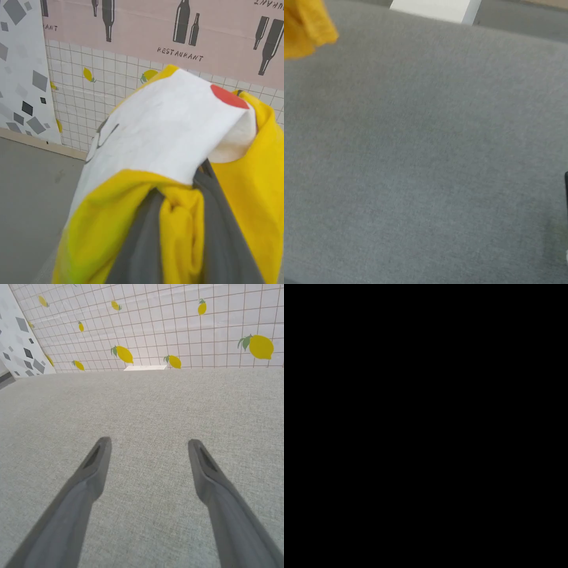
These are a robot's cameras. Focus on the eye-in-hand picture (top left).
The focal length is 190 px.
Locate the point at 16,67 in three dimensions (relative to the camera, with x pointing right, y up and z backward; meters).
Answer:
(-0.566, 0.342, -0.950)

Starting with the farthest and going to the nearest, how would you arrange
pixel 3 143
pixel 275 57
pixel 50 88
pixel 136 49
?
1. pixel 3 143
2. pixel 50 88
3. pixel 136 49
4. pixel 275 57

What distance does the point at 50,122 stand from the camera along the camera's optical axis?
1.071m

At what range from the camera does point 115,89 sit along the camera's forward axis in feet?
2.772

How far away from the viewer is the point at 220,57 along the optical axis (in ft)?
2.102

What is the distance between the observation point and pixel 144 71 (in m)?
0.759

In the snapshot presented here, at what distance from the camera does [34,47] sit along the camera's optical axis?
2.834 feet

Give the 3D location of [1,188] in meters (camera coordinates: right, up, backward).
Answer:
(-0.644, -0.215, -0.993)

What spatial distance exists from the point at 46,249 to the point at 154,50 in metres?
0.837

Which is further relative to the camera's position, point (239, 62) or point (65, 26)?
point (65, 26)

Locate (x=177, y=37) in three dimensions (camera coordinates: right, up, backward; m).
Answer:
(0.125, 0.372, -0.656)

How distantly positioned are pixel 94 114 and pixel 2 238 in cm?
59.9

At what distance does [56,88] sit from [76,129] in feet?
0.713

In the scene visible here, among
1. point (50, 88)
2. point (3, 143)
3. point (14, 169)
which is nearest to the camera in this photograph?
point (50, 88)

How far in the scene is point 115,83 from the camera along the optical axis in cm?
83.1

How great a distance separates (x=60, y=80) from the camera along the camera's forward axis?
35.83 inches

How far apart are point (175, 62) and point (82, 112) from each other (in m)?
0.511

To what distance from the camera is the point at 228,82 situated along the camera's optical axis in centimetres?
67.4

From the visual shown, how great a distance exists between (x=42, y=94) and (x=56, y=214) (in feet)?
1.820

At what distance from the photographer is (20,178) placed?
1.047 meters

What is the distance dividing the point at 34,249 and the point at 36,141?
61.3 centimetres

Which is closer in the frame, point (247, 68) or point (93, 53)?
point (247, 68)

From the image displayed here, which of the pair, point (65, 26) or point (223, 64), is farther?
point (65, 26)
